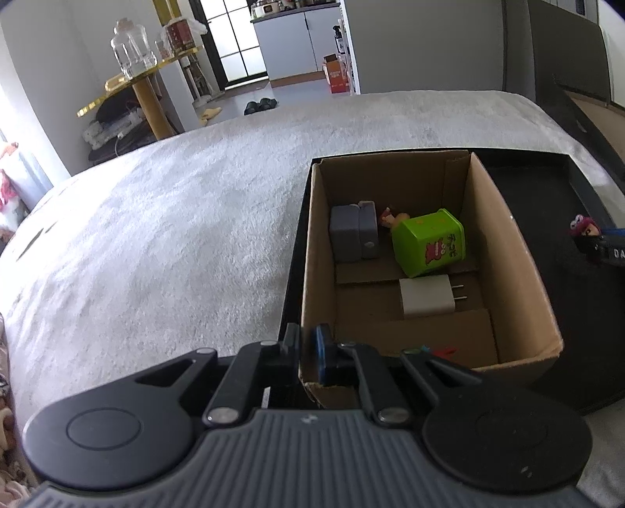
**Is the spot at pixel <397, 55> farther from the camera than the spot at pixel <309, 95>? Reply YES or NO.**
NO

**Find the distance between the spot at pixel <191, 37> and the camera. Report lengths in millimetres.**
787

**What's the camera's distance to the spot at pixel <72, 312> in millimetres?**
342

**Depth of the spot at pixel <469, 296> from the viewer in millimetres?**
222

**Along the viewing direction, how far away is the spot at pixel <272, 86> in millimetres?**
2353

